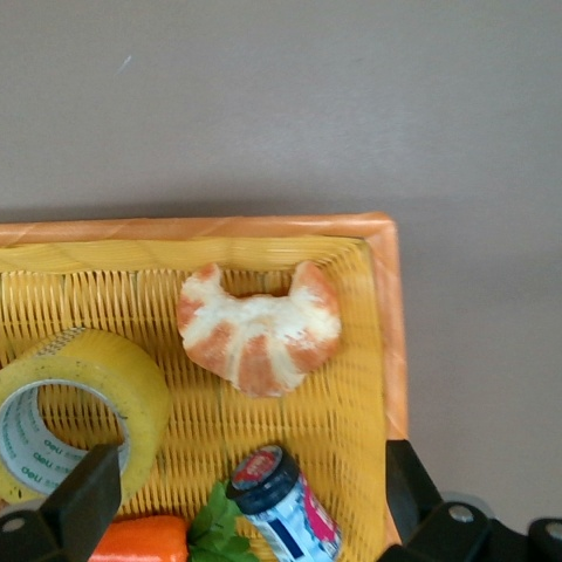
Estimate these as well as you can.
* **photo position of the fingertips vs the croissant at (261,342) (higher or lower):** Lower.
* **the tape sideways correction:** Left: 0.157 meters.
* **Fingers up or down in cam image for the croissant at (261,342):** Up.
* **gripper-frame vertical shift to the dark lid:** Down: 0.081 meters.
